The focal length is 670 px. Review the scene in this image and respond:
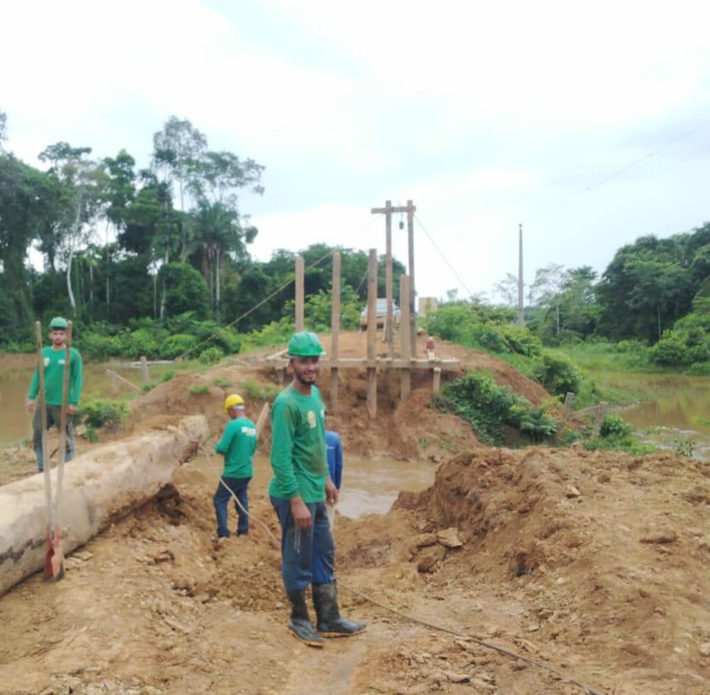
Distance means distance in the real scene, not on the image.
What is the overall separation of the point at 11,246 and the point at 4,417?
21.0m

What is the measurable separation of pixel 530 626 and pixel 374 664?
3.38 feet

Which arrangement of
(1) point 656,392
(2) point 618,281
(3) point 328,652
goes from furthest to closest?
(2) point 618,281 → (1) point 656,392 → (3) point 328,652

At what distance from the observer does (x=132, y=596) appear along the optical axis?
4.08 m

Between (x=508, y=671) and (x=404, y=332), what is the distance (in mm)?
10736

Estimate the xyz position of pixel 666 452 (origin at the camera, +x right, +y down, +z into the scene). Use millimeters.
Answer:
(3421, 1150, 7367)

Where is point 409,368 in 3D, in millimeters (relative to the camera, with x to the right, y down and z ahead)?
(1128, 438, 13922)

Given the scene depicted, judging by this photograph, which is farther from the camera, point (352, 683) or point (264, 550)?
point (264, 550)

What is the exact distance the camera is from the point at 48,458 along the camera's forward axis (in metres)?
3.99

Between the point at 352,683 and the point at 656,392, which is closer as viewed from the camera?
the point at 352,683

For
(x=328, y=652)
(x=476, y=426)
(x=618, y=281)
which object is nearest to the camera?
(x=328, y=652)

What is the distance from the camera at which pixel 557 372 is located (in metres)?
17.4

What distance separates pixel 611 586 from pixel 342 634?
5.28 ft

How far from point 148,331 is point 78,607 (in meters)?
33.2

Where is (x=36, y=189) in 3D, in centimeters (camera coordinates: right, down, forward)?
(-1543, -765, 3250)

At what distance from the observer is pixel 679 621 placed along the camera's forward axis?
3426 millimetres

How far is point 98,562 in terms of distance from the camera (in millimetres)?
4570

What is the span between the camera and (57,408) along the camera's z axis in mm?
6758

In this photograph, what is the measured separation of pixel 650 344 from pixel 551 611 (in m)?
32.6

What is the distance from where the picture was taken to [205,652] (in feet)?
11.5

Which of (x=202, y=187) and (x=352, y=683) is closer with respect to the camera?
(x=352, y=683)

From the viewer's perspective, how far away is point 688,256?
35562mm

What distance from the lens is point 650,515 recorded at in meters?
5.00
